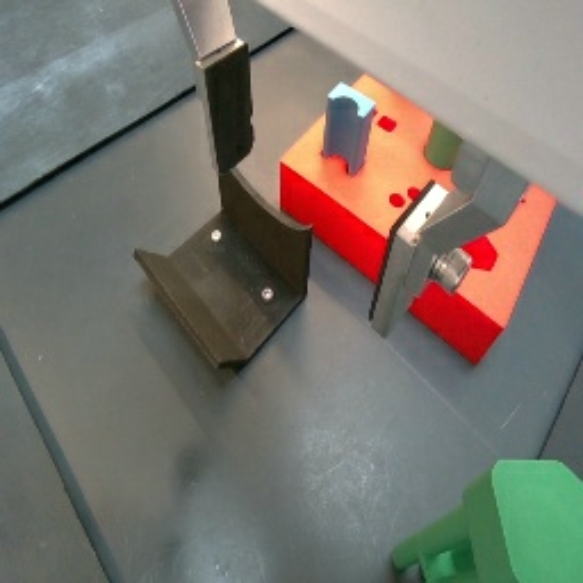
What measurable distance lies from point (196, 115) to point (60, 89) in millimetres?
157

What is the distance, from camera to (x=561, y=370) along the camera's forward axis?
0.315 meters

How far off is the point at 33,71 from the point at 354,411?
44.1cm

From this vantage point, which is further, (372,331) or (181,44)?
(181,44)

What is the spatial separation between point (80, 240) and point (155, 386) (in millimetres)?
161

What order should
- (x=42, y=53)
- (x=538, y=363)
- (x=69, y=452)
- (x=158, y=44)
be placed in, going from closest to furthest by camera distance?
(x=69, y=452), (x=538, y=363), (x=42, y=53), (x=158, y=44)

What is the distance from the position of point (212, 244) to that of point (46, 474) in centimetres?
19.9

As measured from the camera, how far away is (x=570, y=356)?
0.320 m

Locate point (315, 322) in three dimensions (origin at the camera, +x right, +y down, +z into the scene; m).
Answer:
(0.028, 0.022, 0.332)

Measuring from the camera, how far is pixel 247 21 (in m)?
0.525

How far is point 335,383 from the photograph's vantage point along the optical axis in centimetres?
30.6

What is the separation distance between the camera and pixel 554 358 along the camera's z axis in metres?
0.319

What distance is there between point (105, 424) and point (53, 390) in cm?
5.5

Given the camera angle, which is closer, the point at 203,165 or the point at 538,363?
the point at 538,363

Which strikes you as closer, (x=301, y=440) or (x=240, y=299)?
(x=301, y=440)

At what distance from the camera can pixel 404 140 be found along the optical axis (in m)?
0.372

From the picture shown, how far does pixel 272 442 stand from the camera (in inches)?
11.14

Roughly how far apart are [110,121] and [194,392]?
0.295m

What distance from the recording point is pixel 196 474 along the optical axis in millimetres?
271

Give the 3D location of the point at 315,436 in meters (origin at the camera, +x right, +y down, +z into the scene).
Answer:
(0.025, 0.087, 0.286)

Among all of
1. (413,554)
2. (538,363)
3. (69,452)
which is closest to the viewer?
(413,554)

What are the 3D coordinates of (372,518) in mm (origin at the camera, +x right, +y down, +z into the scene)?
(64, 125, 260)

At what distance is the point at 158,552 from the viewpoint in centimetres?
24.8
